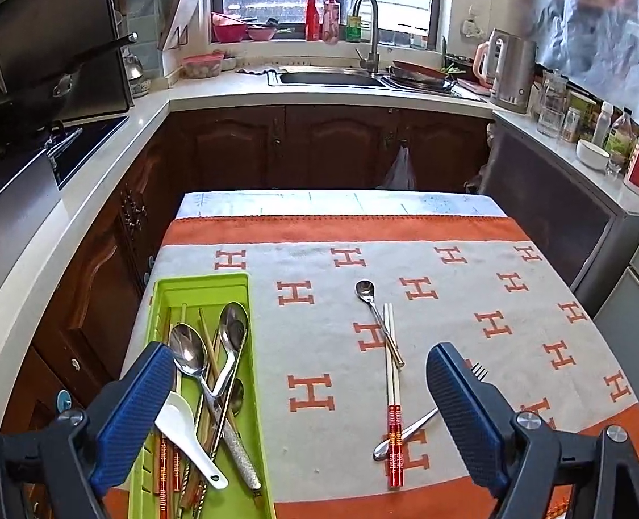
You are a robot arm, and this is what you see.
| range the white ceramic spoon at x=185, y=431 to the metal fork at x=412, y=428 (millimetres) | 227 |
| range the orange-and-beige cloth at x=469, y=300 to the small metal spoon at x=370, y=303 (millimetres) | 153 |
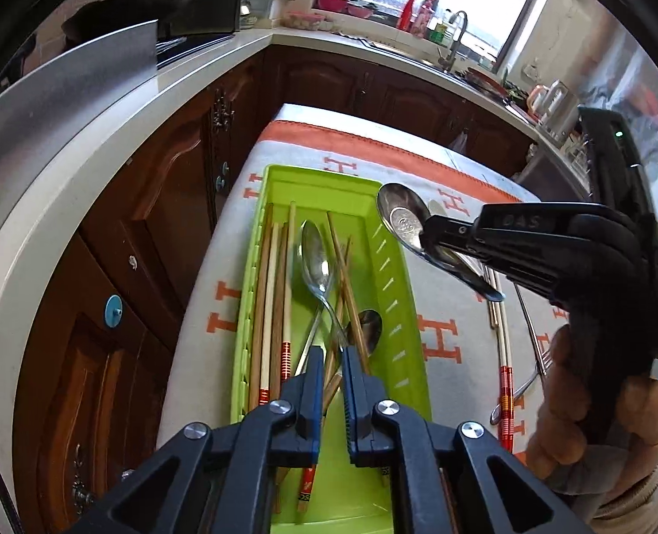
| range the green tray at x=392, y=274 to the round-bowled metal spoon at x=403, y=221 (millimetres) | 49 |
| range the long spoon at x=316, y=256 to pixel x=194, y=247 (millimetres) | 396 |
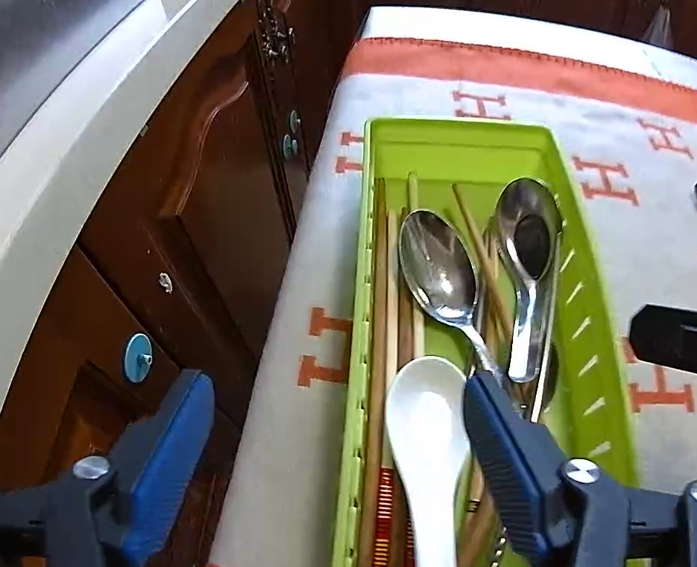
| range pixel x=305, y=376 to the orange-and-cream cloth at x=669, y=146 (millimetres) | 355 |
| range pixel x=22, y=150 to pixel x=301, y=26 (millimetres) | 596 |
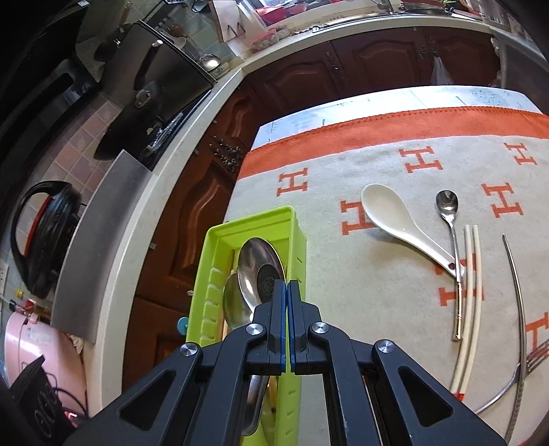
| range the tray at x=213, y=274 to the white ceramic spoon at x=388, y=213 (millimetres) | 202 |
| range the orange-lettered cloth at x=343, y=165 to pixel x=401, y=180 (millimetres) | 81 |
